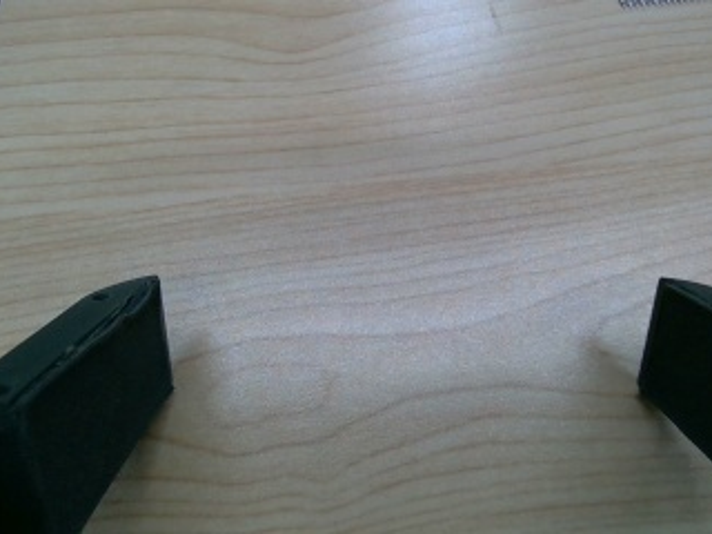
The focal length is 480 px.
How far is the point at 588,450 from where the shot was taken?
9.2 cm

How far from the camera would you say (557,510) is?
88mm

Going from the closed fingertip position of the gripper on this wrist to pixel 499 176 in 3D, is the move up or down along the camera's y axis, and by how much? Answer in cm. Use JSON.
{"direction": "up", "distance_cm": 3.0}

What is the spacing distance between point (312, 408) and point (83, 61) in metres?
0.119

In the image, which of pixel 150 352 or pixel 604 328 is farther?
pixel 604 328

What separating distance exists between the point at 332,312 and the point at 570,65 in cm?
9.8

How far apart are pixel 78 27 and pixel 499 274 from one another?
141 mm

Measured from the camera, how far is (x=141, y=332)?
3.00 inches

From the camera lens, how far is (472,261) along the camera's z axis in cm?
10.9

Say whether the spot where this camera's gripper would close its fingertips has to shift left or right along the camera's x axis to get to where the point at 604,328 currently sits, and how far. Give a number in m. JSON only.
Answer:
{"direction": "right", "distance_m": 0.042}

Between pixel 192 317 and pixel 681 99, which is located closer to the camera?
pixel 192 317

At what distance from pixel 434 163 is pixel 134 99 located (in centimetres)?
8.3

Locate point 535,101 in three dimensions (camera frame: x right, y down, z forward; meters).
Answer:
(0.048, -0.045, 0.129)

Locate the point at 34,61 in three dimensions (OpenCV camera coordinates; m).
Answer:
(-0.092, -0.059, 0.138)

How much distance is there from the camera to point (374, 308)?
0.345 ft

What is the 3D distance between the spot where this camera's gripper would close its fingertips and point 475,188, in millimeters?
33

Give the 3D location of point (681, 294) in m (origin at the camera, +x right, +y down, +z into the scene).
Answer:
(0.052, 0.004, 0.076)

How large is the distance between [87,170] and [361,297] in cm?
7.7

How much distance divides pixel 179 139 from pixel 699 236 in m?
0.130

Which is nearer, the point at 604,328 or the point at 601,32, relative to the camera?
the point at 604,328

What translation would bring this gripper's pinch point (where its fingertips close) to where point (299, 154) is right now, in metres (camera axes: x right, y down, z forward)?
(-0.025, -0.036, 0.009)

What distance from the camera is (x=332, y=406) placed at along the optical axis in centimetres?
9.6

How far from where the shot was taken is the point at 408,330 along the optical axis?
10.3 centimetres

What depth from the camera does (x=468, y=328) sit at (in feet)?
0.337

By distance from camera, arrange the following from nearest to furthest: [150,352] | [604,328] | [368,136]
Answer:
[150,352] < [604,328] < [368,136]

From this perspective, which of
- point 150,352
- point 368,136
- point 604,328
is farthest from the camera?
point 368,136

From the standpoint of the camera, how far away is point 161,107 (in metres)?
0.130
